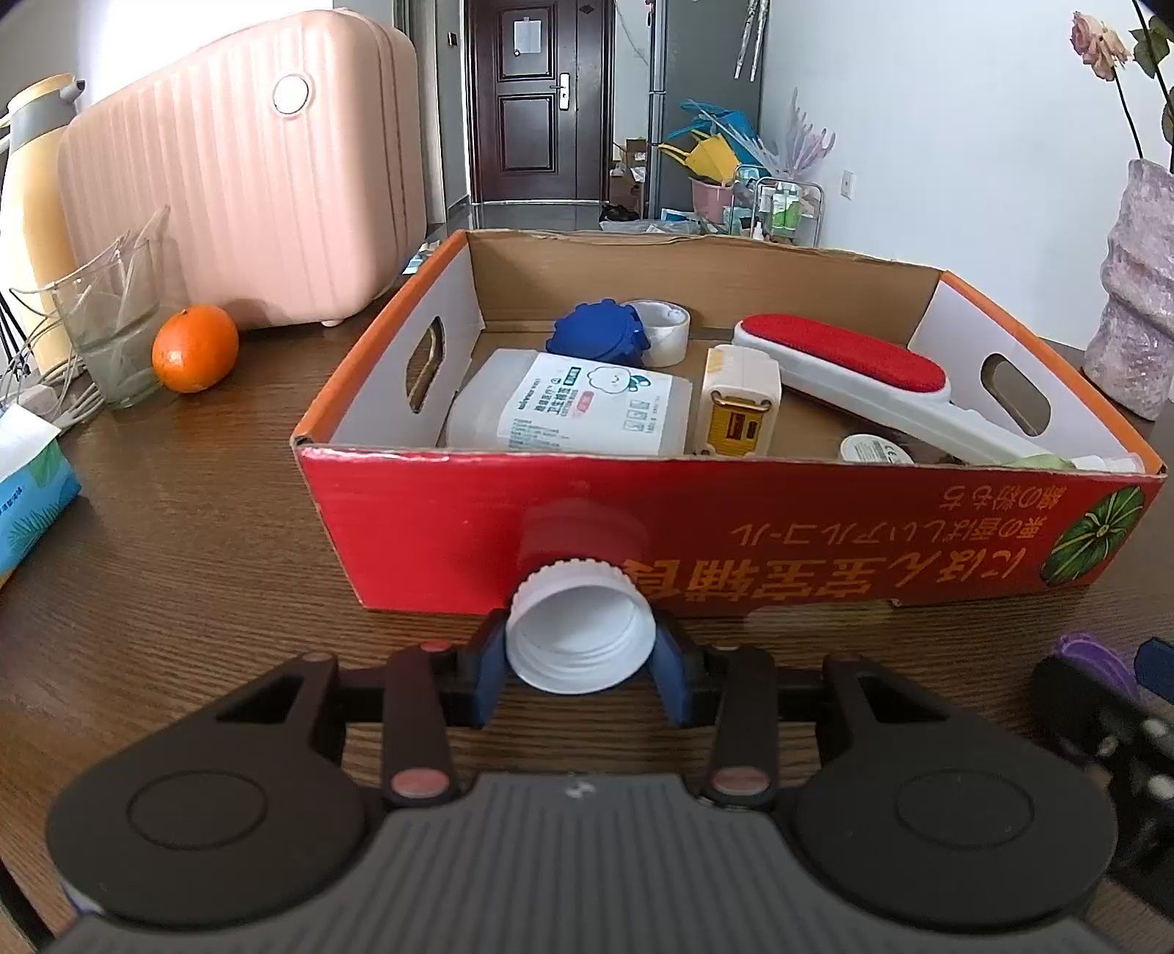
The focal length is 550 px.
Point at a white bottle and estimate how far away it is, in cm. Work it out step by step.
Position in the image: (536, 402)
Opposite edges: (456, 397), (688, 408)
Span in the image = sqrt((688 - 456)^2 + (408 - 397)^2) = 232 px
True span: about 8.6 cm
Depth = focal length * true span / span in the image = 550 * 8.6 / 232 = 20.4 cm
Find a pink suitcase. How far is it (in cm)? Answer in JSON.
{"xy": [279, 140], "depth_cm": 25.9}
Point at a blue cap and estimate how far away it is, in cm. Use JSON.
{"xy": [605, 332], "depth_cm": 27.7}
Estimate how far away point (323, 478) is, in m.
0.136
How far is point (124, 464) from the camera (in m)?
0.246
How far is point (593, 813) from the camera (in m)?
0.054
